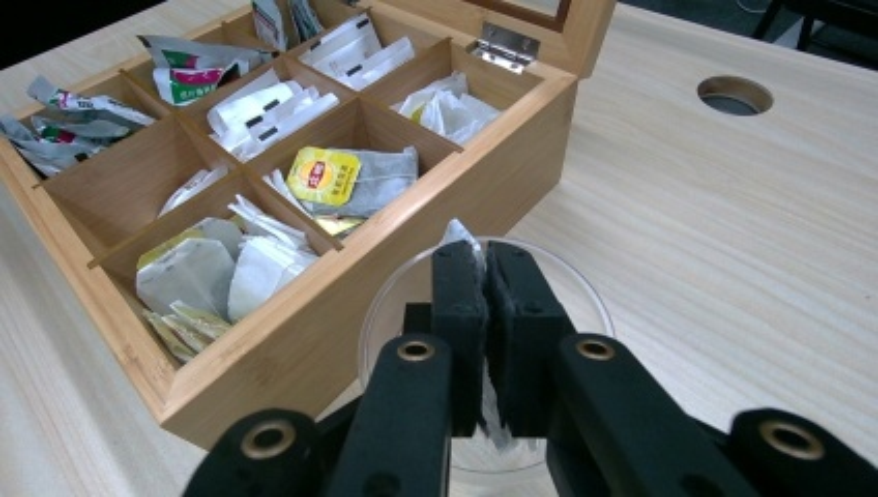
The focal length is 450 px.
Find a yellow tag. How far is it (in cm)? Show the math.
Pixel: (324, 170)
Edges: (290, 170), (355, 181)
Apparent size = √((355 - 290)² + (181 - 170)²) = 66 px
Real size ≈ 3.2 cm
Distance = focal length · real size / apparent size = 450 · 3.2 / 66 = 21.8 cm
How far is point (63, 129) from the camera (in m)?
0.244
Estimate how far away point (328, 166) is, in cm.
21.5
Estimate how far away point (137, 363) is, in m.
0.148
